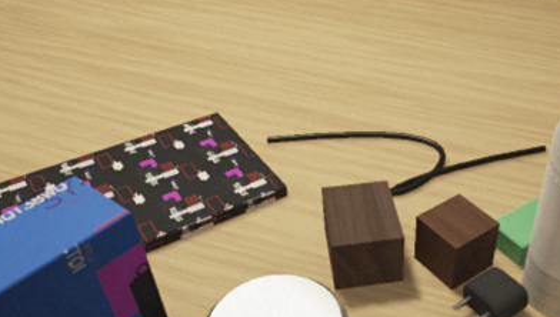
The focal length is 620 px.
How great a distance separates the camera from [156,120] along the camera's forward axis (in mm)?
684

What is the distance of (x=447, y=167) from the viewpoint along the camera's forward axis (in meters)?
0.561

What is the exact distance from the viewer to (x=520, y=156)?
573 mm

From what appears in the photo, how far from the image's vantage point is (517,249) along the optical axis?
45.3 cm

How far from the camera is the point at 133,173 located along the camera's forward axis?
0.592 m
